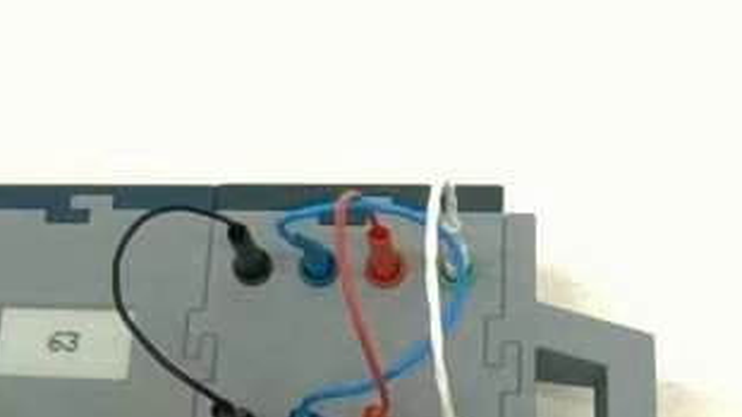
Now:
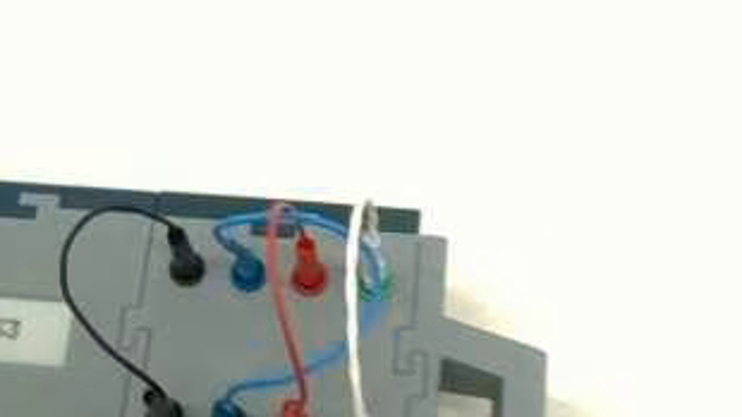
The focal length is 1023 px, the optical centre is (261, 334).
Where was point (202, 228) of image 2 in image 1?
[265, 223]
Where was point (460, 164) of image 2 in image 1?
[539, 134]
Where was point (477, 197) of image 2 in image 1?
[561, 172]
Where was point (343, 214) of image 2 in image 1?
[419, 196]
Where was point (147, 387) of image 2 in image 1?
[211, 397]
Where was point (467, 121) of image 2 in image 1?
[548, 82]
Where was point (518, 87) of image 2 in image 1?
[601, 41]
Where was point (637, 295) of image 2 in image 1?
out of view
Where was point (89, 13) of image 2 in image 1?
out of view
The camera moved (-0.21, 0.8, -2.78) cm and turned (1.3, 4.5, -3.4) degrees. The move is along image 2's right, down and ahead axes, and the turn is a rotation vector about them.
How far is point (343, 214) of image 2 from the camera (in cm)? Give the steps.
In image 1: (419, 196)
Lens distortion: small
With the camera's turn undone = (419, 196) rotated by (-1.3, -4.5, 3.4) degrees = (344, 228)
Shift in y = 228 − 214 = 14 px
Pixels from centre = 228 − 334 = -106 px
Depth = (focal length × move down − pixels from centre × move ahead) / shift = (1023 × 0.8 − (-106) × (-2.78)) / 14 = (818.4 − 294.68) / 14 = 523.72 / 14 = 37.4 cm
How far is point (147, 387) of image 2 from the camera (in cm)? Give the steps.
In image 1: (211, 397)
Lens distortion: small
With the camera's turn undone = (211, 397) rotated by (-1.3, -4.5, 3.4) degrees = (125, 415)
Shift in y = 415 − 387 = 28 px
Pixels from centre = 415 − 334 = 81 px
Depth = (focal length × move down − pixels from centre × move ahead) / shift = (1023 × 0.8 − 81 × (-2.78)) / 28 = (818.4 − (-225.18)) / 28 = 1043.58 / 28 = 37.3 cm
